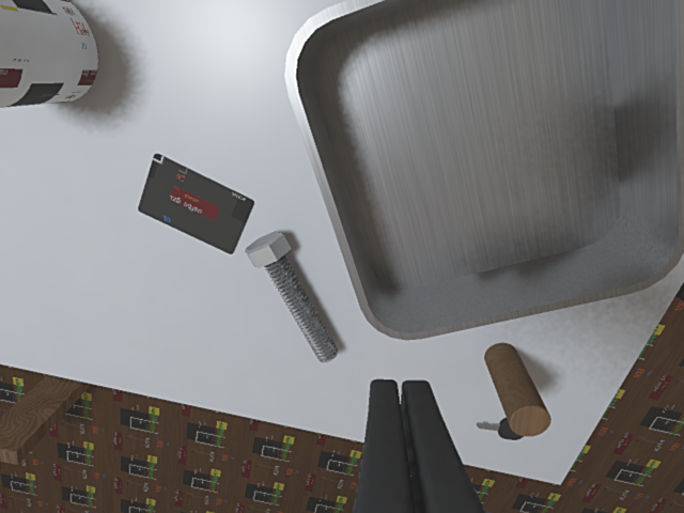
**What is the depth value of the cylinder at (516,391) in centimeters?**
approximately 31.9 centimetres

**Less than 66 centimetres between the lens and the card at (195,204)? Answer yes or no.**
yes

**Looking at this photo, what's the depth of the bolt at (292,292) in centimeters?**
approximately 34.6 centimetres

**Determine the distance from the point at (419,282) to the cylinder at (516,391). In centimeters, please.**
approximately 11.0 centimetres

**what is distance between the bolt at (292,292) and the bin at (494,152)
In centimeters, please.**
approximately 18.9 centimetres

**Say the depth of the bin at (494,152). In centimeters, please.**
approximately 31.0 centimetres

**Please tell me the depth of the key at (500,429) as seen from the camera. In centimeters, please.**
approximately 41.1 centimetres

